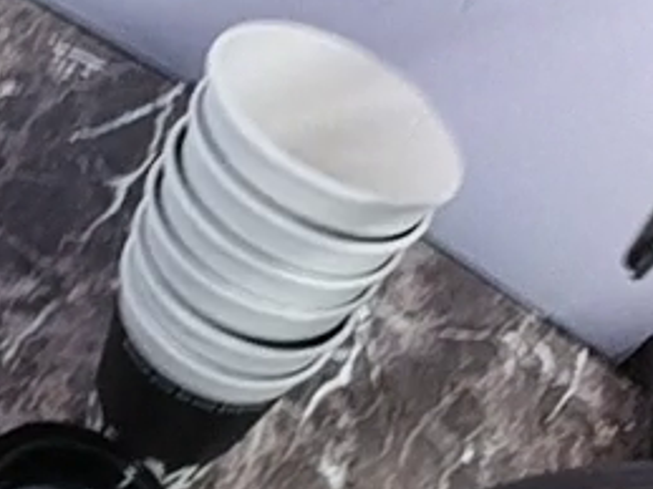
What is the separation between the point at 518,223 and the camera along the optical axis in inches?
26.03

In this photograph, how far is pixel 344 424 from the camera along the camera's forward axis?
0.452 meters

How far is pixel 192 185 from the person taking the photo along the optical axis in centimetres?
26.6

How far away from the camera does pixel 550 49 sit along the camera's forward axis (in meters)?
0.586

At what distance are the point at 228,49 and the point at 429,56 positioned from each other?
373 mm

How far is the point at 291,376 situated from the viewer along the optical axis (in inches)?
12.02

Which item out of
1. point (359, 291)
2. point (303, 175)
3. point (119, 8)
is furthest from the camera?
point (119, 8)

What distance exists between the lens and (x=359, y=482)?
429mm

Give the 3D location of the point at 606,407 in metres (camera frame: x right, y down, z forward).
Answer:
(0.196, 0.109, 0.573)

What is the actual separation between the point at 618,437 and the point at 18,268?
39.9 cm

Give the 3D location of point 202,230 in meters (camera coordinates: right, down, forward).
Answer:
(-0.038, -0.004, 0.263)

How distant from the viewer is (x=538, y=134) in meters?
0.621

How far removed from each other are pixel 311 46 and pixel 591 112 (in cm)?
36.5

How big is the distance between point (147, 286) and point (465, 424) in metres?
0.268

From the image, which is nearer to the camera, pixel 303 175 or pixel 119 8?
pixel 303 175

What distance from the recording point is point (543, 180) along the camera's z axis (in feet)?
2.089

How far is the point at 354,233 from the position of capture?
0.837 feet

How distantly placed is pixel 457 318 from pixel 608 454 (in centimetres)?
13.6

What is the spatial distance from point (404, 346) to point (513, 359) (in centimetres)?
8.9

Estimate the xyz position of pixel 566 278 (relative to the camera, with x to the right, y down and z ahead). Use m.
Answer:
(0.190, 0.025, 0.670)

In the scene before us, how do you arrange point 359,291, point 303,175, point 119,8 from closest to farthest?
point 303,175, point 359,291, point 119,8

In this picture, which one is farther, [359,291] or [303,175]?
[359,291]
